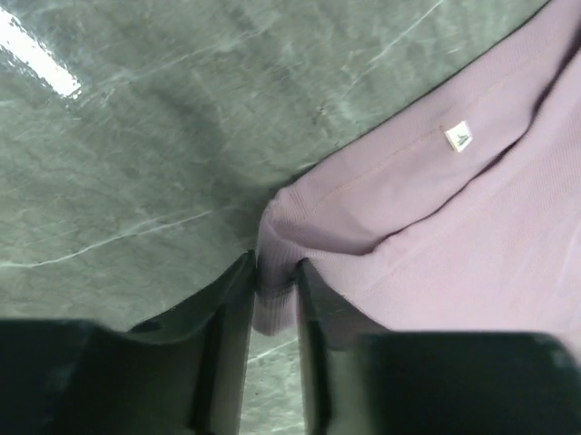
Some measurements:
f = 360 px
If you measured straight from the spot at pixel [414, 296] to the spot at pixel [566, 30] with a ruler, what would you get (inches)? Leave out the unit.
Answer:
7.3
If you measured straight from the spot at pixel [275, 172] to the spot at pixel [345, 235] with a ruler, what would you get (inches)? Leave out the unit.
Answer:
2.3
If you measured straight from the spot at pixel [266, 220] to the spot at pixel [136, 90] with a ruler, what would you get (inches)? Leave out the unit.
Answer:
3.2
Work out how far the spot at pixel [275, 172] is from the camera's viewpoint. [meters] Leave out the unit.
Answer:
0.177
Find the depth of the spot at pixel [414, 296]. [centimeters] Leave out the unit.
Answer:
26.5
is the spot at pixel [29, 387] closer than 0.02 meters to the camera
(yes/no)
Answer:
No
